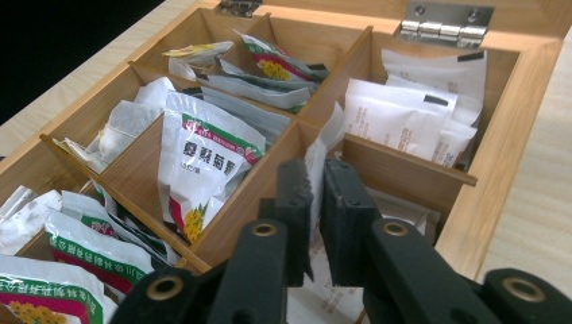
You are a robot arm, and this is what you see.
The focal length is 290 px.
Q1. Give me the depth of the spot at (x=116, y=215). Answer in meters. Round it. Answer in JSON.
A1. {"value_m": 0.12}

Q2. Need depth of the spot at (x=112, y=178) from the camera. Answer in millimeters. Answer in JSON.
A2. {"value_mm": 143}

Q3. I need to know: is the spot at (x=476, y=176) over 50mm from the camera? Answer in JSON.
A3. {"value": true}

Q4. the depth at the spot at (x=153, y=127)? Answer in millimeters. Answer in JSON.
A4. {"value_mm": 152}

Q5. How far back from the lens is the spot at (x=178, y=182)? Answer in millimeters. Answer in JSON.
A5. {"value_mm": 155}

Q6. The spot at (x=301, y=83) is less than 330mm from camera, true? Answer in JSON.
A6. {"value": true}

